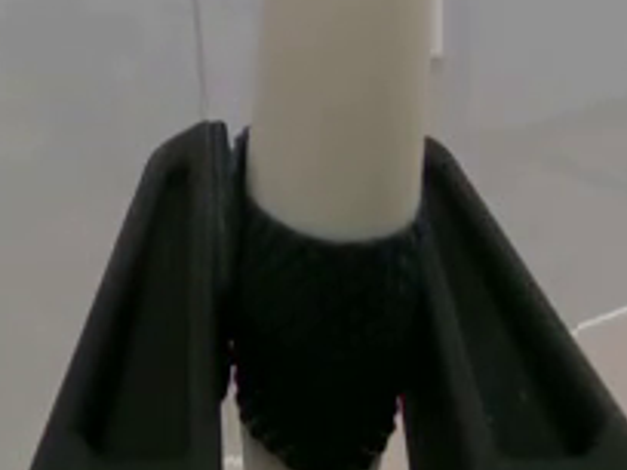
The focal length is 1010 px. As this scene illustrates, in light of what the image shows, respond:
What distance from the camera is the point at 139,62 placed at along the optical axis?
51.5 cm

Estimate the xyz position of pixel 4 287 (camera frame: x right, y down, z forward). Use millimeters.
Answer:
(-164, 28, 520)

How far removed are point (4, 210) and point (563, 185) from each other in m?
0.397

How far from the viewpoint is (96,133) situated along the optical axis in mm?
517

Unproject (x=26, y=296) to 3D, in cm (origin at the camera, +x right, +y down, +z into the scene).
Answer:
(-15.5, 3.3, 52.9)

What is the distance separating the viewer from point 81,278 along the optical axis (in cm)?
54.1

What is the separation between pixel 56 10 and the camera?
48.1cm

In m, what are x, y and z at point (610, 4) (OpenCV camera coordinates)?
(0.194, -0.153, 0.678)

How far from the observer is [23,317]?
0.533 m

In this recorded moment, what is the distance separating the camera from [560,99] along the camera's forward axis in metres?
0.688

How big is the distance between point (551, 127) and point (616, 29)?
0.078 m

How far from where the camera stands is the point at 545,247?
0.730m

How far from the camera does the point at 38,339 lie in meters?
0.542

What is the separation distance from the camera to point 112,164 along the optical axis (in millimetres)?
527
